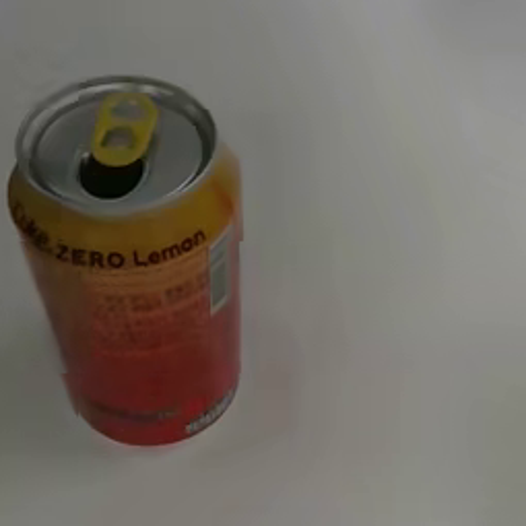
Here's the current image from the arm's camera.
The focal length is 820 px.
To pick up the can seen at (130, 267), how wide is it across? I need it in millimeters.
Around 60 millimeters
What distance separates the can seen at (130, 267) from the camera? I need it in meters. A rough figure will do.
Around 0.22 meters
